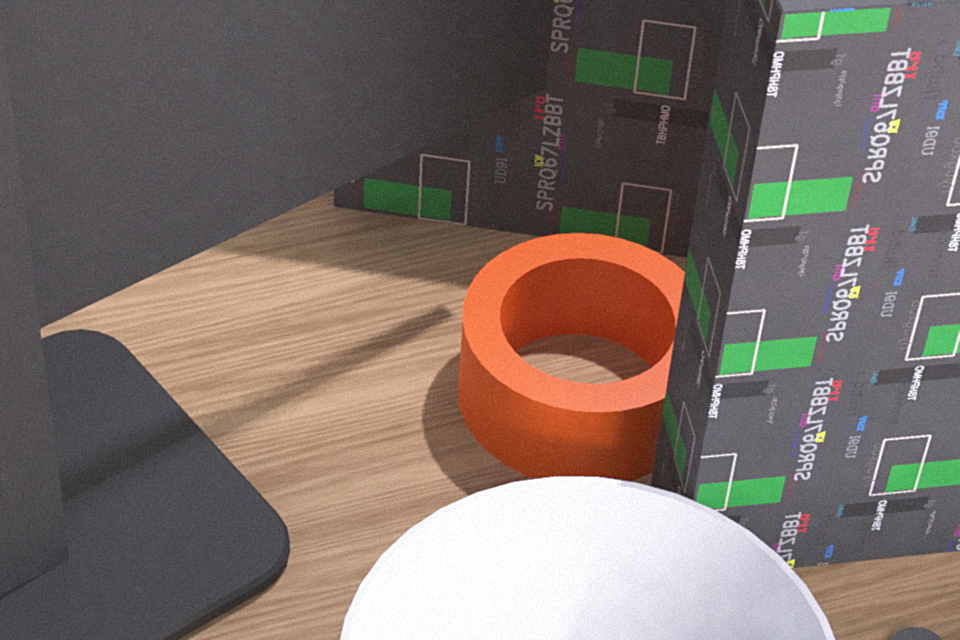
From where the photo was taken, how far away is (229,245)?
105.5 cm

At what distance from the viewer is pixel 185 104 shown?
0.831 metres

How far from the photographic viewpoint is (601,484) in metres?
0.894

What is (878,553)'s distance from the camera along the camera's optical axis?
0.937 meters

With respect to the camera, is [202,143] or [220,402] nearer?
[202,143]

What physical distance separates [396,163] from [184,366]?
0.464 ft

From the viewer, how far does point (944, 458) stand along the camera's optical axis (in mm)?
899

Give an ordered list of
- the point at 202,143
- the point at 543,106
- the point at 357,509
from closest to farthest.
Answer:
the point at 202,143 → the point at 357,509 → the point at 543,106

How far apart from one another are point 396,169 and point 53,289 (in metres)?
0.248

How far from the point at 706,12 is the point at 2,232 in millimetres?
339

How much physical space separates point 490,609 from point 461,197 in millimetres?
240

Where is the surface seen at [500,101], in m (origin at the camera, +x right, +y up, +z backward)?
(0.009, 0.093, -0.954)

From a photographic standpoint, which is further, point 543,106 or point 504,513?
point 543,106

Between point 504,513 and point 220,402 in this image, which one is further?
point 220,402

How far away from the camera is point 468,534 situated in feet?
2.912

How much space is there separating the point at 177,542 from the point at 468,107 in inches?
8.55

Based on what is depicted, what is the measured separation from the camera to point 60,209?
822mm

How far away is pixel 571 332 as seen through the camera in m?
1.025

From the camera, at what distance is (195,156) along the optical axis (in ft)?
2.795

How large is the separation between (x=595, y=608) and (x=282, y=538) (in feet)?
0.431

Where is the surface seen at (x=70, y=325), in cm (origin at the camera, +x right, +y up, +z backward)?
(-18.5, -0.2, -101.3)

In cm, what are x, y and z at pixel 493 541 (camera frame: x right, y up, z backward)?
(0.5, -8.8, -89.3)

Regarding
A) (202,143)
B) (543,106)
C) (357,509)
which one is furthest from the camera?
(543,106)
